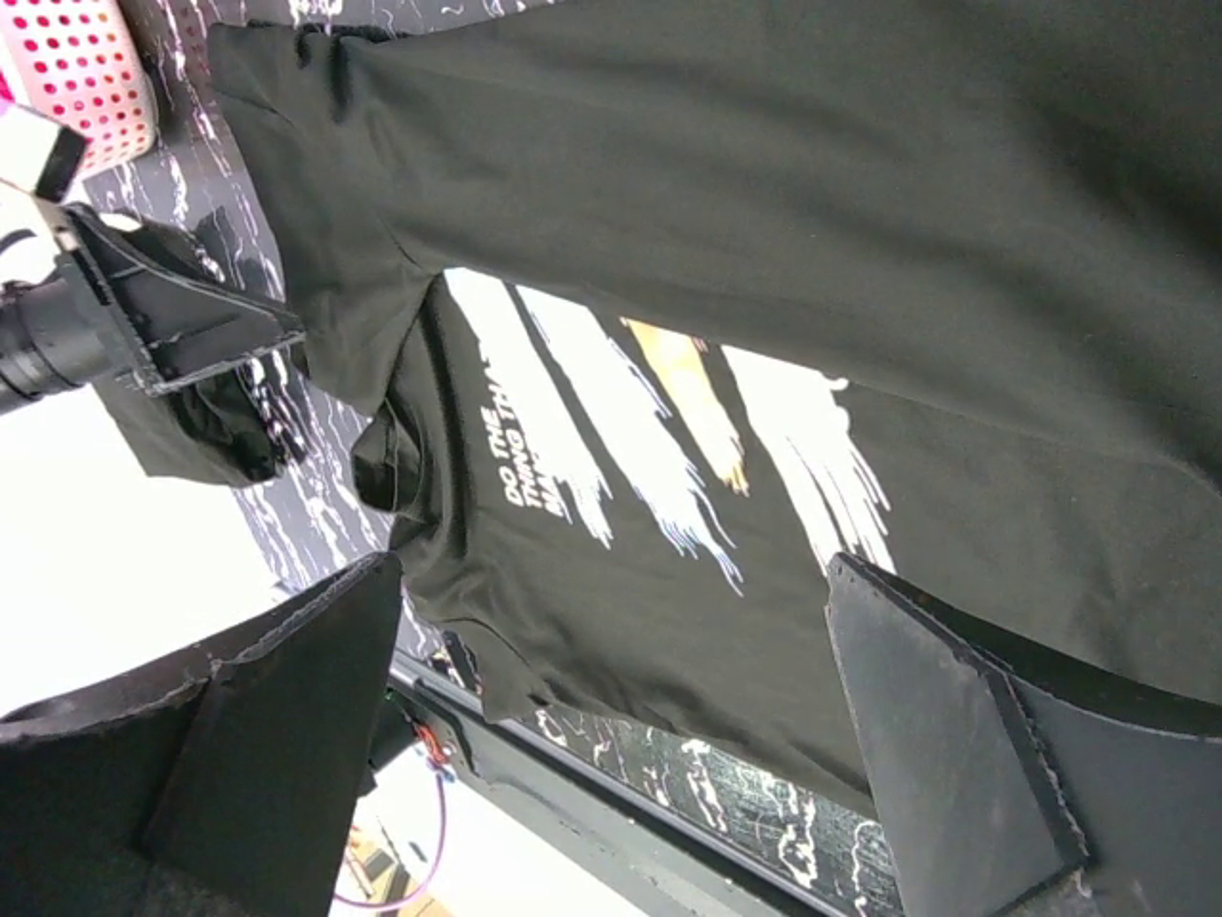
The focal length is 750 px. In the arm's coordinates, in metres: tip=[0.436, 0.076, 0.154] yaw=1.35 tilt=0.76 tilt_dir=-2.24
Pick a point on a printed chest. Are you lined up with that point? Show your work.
Printed chest: at (650, 423)
Where the gripper would land, going straight down: (903, 343)
Offset right in the image ≈ -0.105 m
Offset up in the image ≈ -0.068 m
Image right, in the arm's axes = (cos(yaw), sin(yaw)) = (cos(1.35), sin(1.35)) = (0.219, 0.976)
Image up, in the arm's axes = (-sin(yaw), cos(yaw)) = (-0.976, 0.219)
Move = offset right × image right + offset up × image up = -0.105 × (0.219, 0.976) + (-0.068) × (-0.976, 0.219) = (0.043, -0.117) m
Goal = tip + move = (0.436, 0.076) + (0.043, -0.117) = (0.479, -0.041) m
Length of the move = √(0.043² + (-0.117)²) = 0.125 m
Lined up (within 0.02 m)? 0.125 ≥ 0.02, so no
